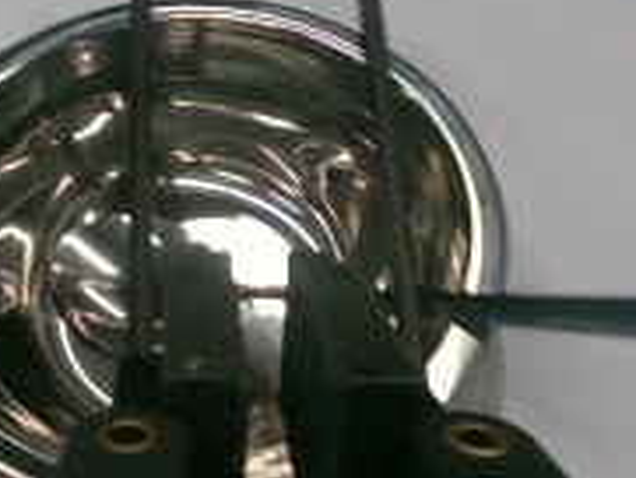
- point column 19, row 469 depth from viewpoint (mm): 130
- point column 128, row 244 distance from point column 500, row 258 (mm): 95
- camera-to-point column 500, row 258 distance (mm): 169
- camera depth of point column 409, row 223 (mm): 191
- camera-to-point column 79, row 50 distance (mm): 195
